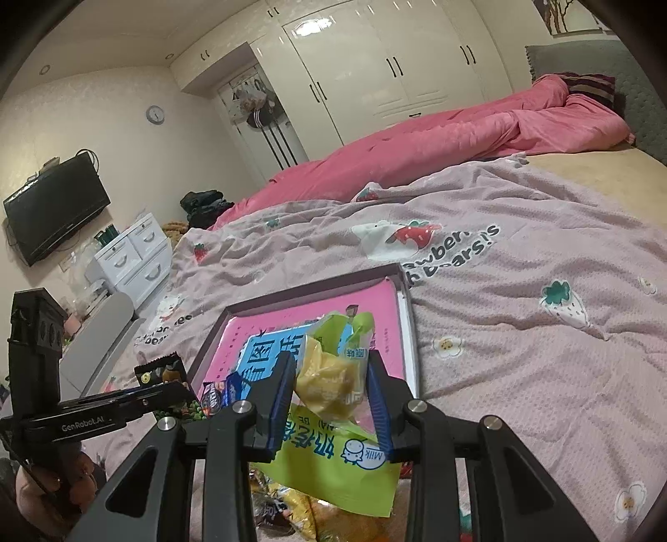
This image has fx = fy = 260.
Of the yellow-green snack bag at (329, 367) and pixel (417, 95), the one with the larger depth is pixel (417, 95).
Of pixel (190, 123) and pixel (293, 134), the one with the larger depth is pixel (293, 134).
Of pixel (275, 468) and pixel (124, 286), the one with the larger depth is pixel (124, 286).
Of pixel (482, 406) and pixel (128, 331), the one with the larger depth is pixel (128, 331).
